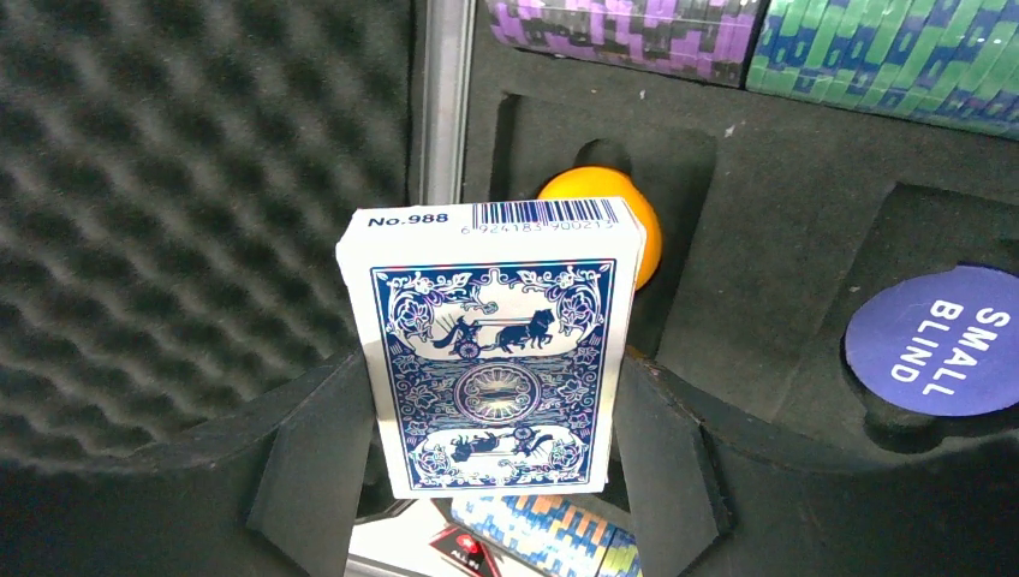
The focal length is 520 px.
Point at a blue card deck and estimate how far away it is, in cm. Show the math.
Pixel: (489, 285)
Edges: (366, 352), (624, 345)
Size in pixels = sqrt((624 - 366)^2 + (352 - 345)^2) = 258 px
True size: about 6.4 cm
Distance = focal length * true size / size in pixels = 520 * 6.4 / 258 = 12.9 cm
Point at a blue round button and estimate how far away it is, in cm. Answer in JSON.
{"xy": [931, 333], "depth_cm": 14.5}
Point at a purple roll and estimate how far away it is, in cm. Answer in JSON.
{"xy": [680, 39], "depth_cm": 11.7}
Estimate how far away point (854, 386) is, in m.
0.16
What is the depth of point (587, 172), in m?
0.17
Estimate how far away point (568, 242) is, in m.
0.11
